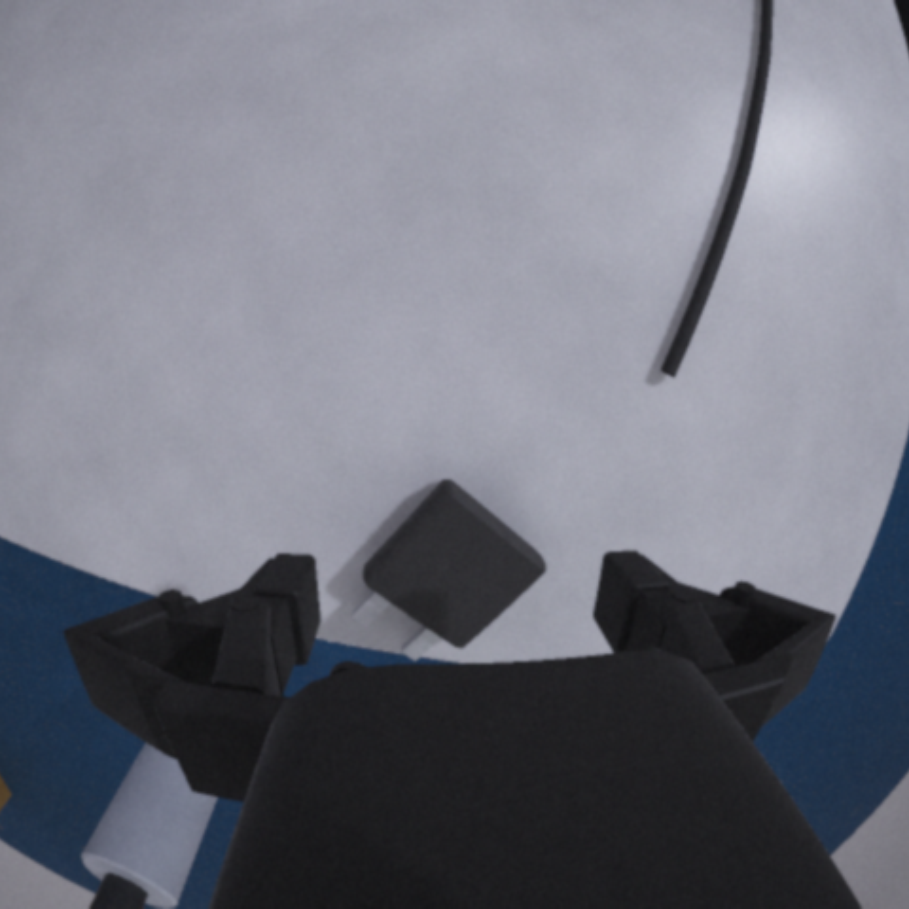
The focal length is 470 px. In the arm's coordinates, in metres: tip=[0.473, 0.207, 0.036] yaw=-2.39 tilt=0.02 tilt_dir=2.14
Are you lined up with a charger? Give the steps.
Charger: at (449, 570)
Where the gripper would land: (451, 526)
Gap right in the image ≈ 0.000 m
Gap up in the image ≈ -0.015 m
Image right, in the arm's axes = (cos(yaw), sin(yaw)) = (cos(-2.39), sin(-2.39)) = (-0.731, -0.683)
Image up, in the arm's axes = (-sin(yaw), cos(yaw)) = (0.683, -0.731)
Move = gap right × image right + gap up × image up = 0.000 × (-0.731, -0.683) + (-0.015) × (0.683, -0.731) = (-0.010, 0.011) m
New position = tip + move = (0.473, 0.207) + (-0.010, 0.011) = (0.463, 0.218) m
Distance to move = √((-0.010)² + 0.011²) = 0.015 m
Lined up (within 0.02 m)? 0.015 < 0.02, so yes
